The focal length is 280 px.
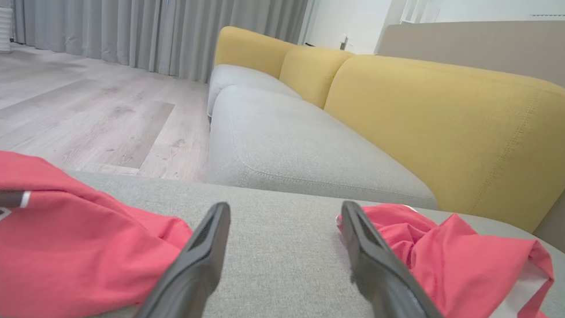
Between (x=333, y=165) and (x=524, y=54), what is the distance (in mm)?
849

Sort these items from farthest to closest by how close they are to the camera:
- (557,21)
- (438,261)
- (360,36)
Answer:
(360,36)
(557,21)
(438,261)

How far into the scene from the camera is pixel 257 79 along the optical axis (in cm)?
200.7

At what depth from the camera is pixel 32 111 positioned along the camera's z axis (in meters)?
1.40

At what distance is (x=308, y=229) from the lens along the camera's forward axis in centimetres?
32.7

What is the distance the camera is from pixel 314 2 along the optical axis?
125.02 inches

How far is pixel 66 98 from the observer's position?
1.72m

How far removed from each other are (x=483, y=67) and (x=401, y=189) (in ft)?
2.50

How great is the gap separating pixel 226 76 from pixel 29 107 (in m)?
1.05

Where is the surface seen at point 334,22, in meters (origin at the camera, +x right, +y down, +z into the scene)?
(0.452, -1.173, 2.553)

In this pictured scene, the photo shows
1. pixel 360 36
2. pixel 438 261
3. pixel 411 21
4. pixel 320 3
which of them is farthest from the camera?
pixel 320 3

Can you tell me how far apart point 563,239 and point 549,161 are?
0.813 feet

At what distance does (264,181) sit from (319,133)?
1.100 ft

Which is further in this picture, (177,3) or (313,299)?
(177,3)

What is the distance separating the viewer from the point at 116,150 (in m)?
1.24

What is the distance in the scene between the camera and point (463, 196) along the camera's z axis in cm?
73.1

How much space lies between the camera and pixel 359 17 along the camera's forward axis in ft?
6.99

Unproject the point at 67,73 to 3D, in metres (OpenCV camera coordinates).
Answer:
(-1.680, -0.668, 2.247)

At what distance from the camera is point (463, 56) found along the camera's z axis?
121.6 centimetres

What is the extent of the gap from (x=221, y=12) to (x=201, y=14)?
21.9 cm

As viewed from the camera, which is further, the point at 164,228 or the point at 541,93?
the point at 541,93

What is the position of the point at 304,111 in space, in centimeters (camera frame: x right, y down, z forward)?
(9.0, -18.7, 116.9)

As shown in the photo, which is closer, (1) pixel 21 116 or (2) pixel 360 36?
(1) pixel 21 116
